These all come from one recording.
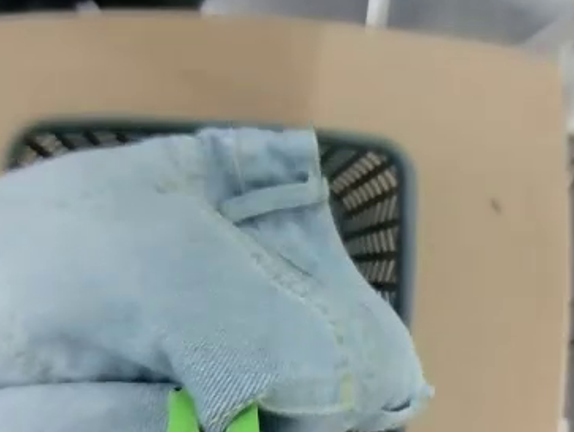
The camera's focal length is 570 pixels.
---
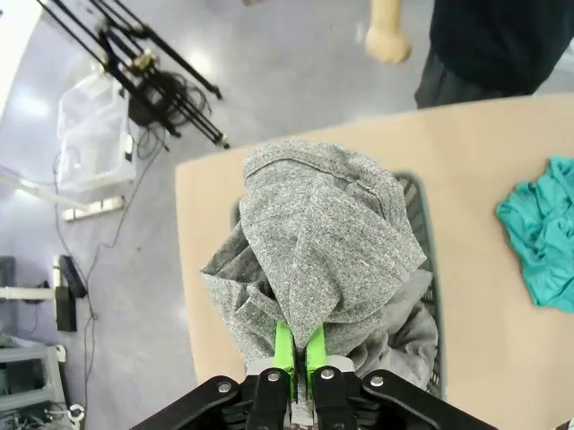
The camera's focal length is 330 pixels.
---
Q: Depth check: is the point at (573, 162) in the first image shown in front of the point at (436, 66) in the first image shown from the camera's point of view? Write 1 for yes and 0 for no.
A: 0
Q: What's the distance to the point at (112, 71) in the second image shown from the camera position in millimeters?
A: 958 millimetres
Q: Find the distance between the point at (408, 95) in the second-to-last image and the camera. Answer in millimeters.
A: 438 millimetres
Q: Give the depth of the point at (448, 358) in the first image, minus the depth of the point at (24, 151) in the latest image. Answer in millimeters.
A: -1554 millimetres
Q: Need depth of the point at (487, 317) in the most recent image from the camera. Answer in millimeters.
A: 400 millimetres
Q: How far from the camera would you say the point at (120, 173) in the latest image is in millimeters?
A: 1513 millimetres
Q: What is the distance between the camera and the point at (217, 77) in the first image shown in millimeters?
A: 419 millimetres
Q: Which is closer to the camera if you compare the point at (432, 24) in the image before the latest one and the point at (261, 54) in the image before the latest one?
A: The point at (261, 54) in the image before the latest one
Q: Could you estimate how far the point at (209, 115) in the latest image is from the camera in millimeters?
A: 1562 millimetres
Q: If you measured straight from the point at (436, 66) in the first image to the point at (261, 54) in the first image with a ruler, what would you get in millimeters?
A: 139 millimetres
